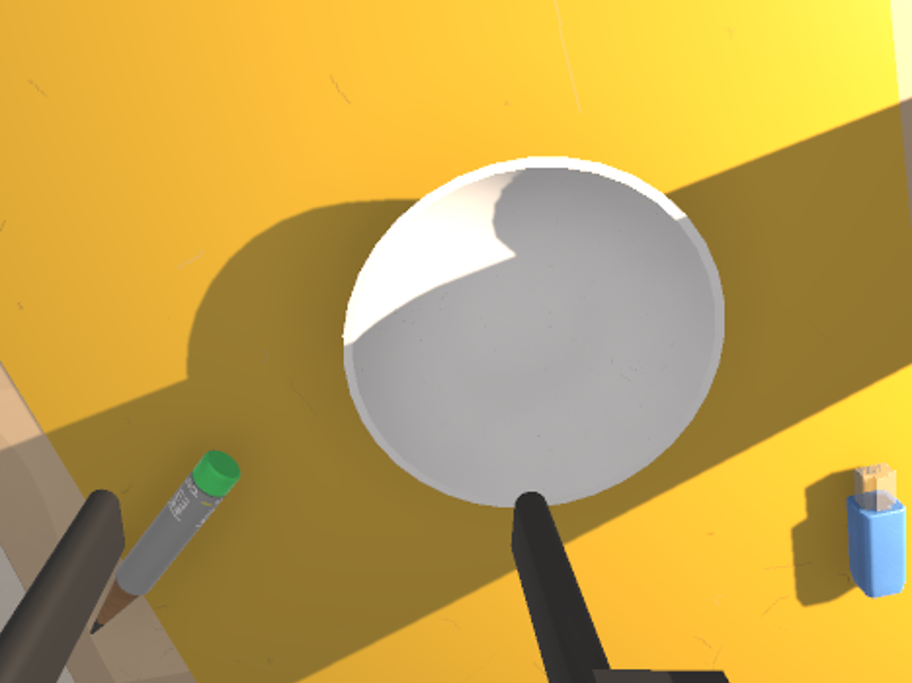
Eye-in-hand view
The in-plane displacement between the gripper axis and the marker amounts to 0.068 m left and 0.092 m down.
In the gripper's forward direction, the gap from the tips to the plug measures 0.123 m.
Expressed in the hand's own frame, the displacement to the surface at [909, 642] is 0.242 m right, 0.157 m down and 0.138 m forward.
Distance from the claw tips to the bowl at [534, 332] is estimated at 0.150 m.
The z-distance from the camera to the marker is 0.288 m.
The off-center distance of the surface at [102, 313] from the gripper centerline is 0.088 m left.
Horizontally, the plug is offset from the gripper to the right.
